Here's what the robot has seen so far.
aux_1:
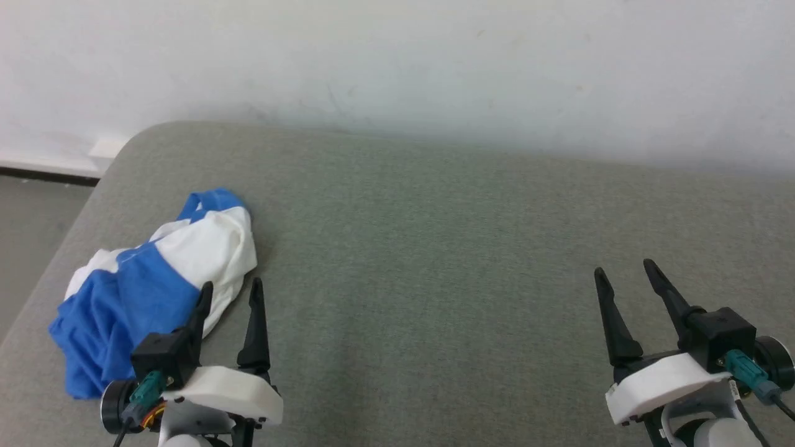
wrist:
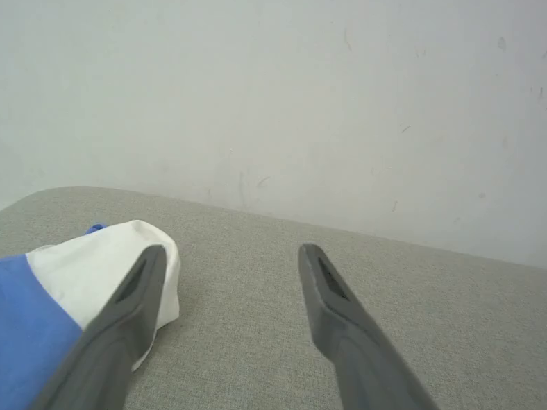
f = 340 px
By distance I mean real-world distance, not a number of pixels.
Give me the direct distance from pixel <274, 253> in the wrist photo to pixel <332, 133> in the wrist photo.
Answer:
about 258 millimetres
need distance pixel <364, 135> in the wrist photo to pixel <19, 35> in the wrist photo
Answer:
about 581 millimetres
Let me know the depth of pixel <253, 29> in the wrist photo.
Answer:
about 492 millimetres
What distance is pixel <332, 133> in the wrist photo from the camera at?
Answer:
about 555 millimetres
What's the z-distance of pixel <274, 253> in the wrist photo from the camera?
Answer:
about 381 millimetres
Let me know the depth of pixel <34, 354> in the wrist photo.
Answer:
about 166 millimetres
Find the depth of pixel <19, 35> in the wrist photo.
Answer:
about 517 millimetres
